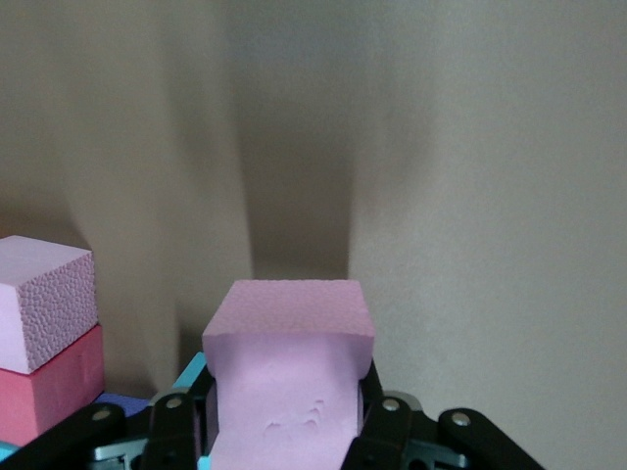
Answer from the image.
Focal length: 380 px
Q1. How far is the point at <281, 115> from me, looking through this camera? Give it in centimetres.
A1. Approximately 21.3 centimetres.

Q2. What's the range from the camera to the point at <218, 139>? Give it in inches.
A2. Approximately 8.8 inches.

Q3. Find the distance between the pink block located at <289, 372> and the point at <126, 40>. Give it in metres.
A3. Approximately 0.204 metres.

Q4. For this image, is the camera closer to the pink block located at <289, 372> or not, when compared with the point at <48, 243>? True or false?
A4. True.

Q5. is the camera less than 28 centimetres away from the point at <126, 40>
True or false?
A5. True.

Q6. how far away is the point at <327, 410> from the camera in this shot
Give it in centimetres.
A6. Approximately 14.1 centimetres.

